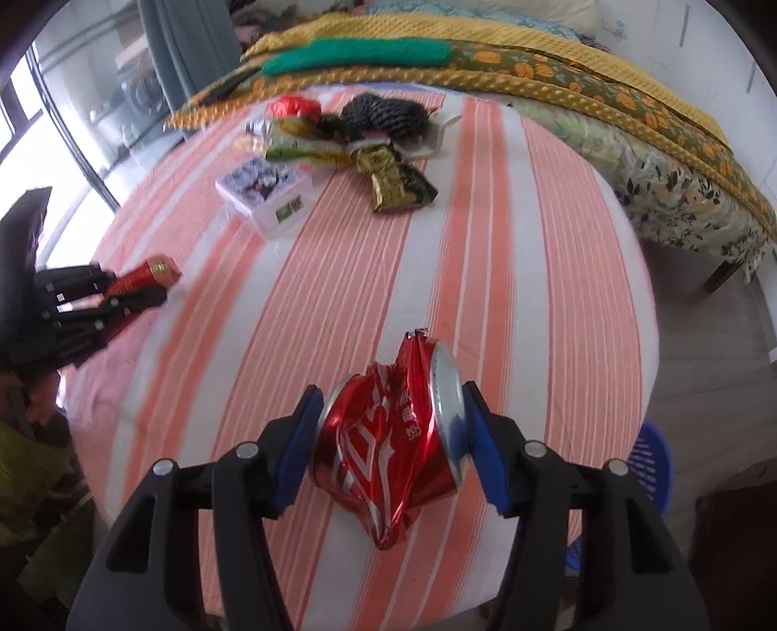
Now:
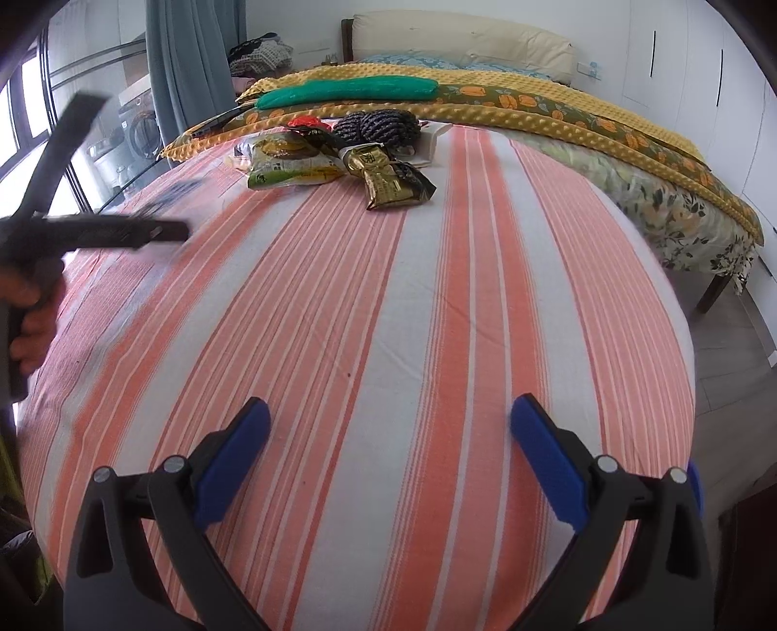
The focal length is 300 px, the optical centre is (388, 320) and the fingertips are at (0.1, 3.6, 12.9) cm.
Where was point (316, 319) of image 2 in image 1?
[333, 330]
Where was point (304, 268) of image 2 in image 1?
[322, 279]
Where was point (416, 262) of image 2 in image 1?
[416, 276]
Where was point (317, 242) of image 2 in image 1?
[332, 250]
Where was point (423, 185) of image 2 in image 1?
[426, 190]
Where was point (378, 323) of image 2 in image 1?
[381, 336]
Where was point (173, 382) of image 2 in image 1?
[223, 382]
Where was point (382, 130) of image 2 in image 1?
[391, 123]
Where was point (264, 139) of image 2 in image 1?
[275, 119]
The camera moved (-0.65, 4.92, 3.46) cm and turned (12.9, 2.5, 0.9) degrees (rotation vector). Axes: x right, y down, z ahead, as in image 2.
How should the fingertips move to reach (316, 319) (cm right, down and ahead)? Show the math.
Match in image 1: (333, 330)
Lens distortion: small
Corrected for the turn = (333, 330) rotated by (-12.9, -2.5, -0.9) degrees = (318, 401)
Shift in y = 401 - 319 = 82 px
Pixels from centre = 401 - 320 = 81 px
Depth = (focal length * move down - pixels from centre * move ahead) / shift = (300 * 4.92 - 81 * 3.46) / 82 = (1476 - 280.26) / 82 = 1195.74 / 82 = 14.6 cm
Right of the camera = (x - centre x) * depth / focal length = (316 - 388) * 14.6 / 300 = -3.5 cm
Down from the camera = (y - centre y) * depth / focal length = (319 - 320) * 14.6 / 300 = 0.0 cm
From the fingertips = (right, down, depth) - fingertips = (-3.5, 0.0, 14.6) - (0.1, 3.6, 12.9) = (-3.6, -3.6, 1.7) cm
If I closed now, would that point be between the fingertips? no
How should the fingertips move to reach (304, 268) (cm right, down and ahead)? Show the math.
Match in image 1: (322, 279)
Lens distortion: small
Corrected for the turn = (322, 279) rotated by (-12.9, -2.5, -0.9) degrees = (308, 348)
Shift in y = 348 - 268 = 80 px
Pixels from centre = 348 - 320 = 28 px
Depth = (focal length * move down - pixels from centre * move ahead) / shift = (300 * 4.92 - 28 * 3.46) / 80 = (1476 - 96.88) / 80 = 1379.12 / 80 = 17.2 cm
Right of the camera ~ -5.0 cm
Down from the camera ~ -3.1 cm
From the fingertips = (right, down, depth) - fingertips = (-5.0, -3.1, 17.2) - (0.1, 3.6, 12.9) = (-5.1, -6.7, 4.3) cm
If I closed now, would that point be between the fingertips? no
